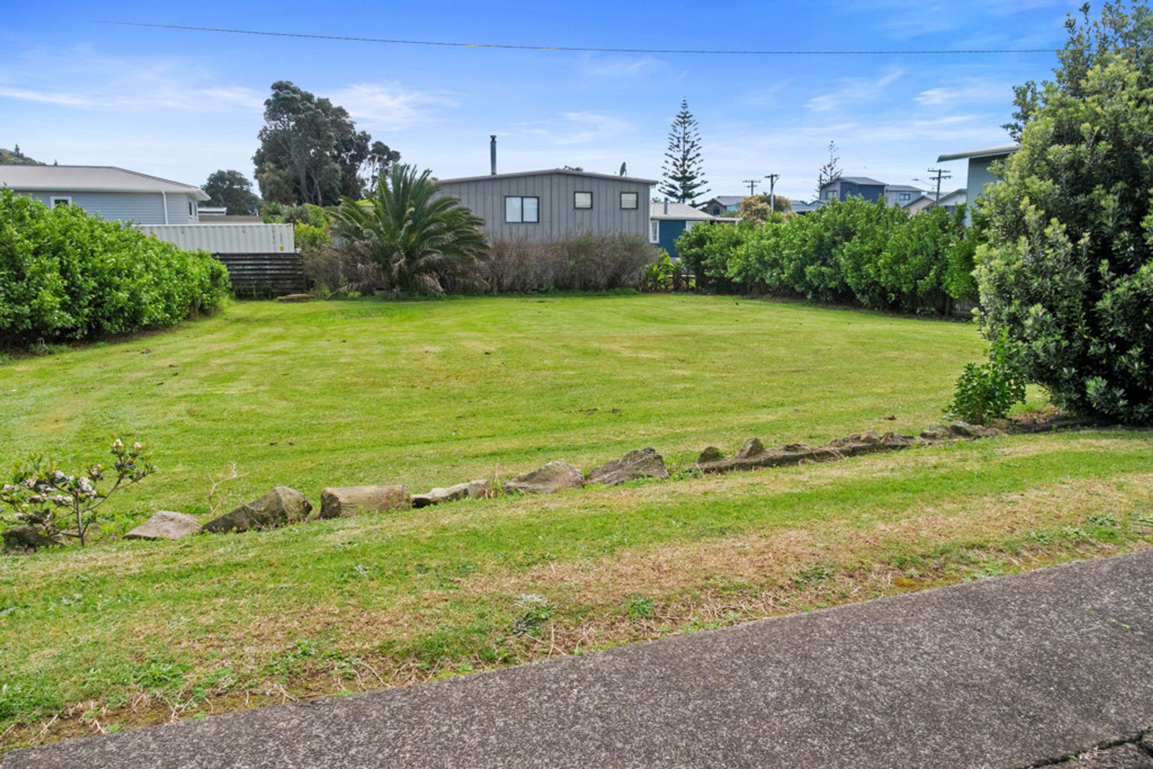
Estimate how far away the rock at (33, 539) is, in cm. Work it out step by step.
Endpoints: (3, 540), (57, 540)
Real size ≈ 29.0 cm
Apparent size = 57 - 3 = 54 px
Focal length ≈ 800 px
Distance = focal length * real size / apparent size = 800 * 29.0 / 54 = 429.6 cm
